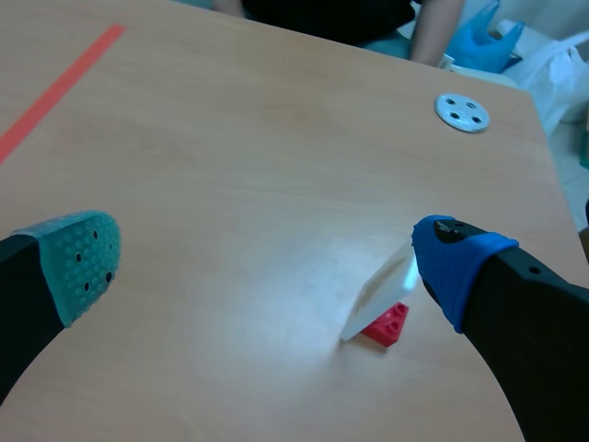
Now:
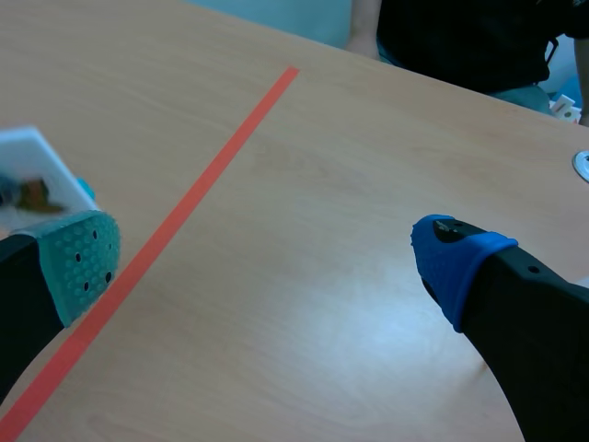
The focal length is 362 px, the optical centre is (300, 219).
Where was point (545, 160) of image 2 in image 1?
[406, 106]
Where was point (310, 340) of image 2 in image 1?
[118, 352]
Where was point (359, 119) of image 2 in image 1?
[197, 78]
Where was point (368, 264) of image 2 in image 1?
[200, 245]
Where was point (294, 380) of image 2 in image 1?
[92, 411]
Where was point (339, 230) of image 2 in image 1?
[164, 209]
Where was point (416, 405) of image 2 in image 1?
[256, 407]
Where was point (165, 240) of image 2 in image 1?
out of view
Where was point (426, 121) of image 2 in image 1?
[277, 75]
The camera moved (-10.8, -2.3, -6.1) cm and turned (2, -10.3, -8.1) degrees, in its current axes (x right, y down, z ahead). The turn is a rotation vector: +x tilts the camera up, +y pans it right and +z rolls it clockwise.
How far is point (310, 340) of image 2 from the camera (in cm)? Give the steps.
In image 1: (118, 352)
Lens distortion: small
Corrected for the turn = (118, 352) rotated by (-2, 10.3, 8.1) degrees = (176, 335)
Shift in x = 176 − 310 = -134 px
Pixels from centre = 176 − 300 = -124 px
Depth = (focal length × move right − pixels from centre × move ahead) ÷ shift = (362 × (-10.8) − (-124) × (-6.1)) ÷ (-134) = (-3909.6 − 756.4) ÷ (-134) = -4666 ÷ (-134) = 34.8 cm
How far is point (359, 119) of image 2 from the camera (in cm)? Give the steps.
In image 1: (197, 78)
Lens distortion: small
Corrected for the turn = (197, 78) rotated by (-2, 10.3, 8.1) degrees = (284, 88)
Shift in x = 284 − 359 = -75 px
Pixels from centre = 284 − 300 = -16 px
Depth = (focal length × move right − pixels from centre × move ahead) ÷ shift = (362 × (-10.8) − (-16) × (-6.1)) ÷ (-75) = (-3909.6 − 97.6) ÷ (-75) = -4007.2 ÷ (-75) = 53.4 cm
